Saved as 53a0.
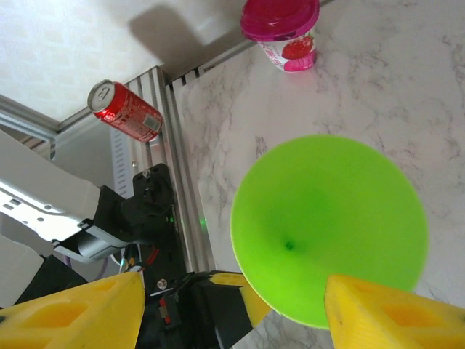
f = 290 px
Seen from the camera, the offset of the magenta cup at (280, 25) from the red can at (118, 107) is 22.4 cm to the right, 7.6 cm up and 8.6 cm back.
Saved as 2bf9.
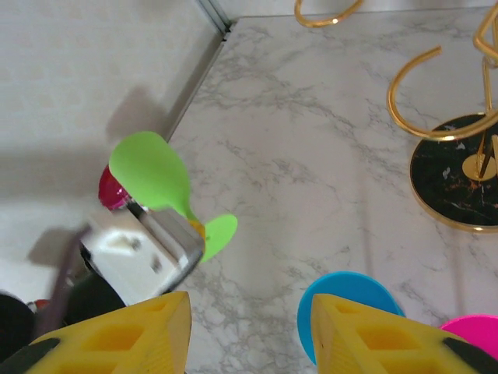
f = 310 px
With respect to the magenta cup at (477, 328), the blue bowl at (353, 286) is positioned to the left in the frame.
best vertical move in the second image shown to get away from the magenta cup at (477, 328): up
